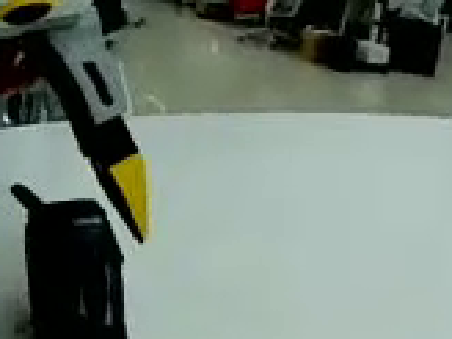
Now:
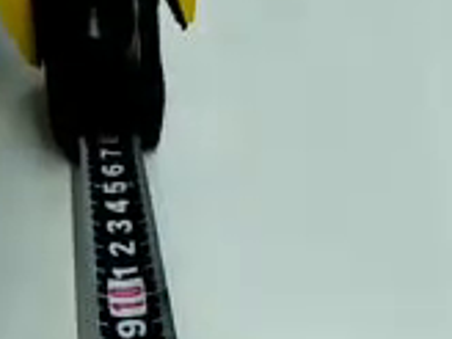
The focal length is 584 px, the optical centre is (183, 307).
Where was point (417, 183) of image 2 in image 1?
out of view
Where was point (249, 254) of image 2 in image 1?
out of view
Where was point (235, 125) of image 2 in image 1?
out of view
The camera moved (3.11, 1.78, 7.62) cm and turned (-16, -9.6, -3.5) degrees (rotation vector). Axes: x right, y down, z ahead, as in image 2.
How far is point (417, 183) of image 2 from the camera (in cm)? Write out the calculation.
Same point in image 1: out of view, so can't triangulate
Depth ≈ 21.9 cm
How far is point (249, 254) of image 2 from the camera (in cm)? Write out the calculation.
Same point in image 1: out of view, so can't triangulate
Depth ≈ 19.5 cm
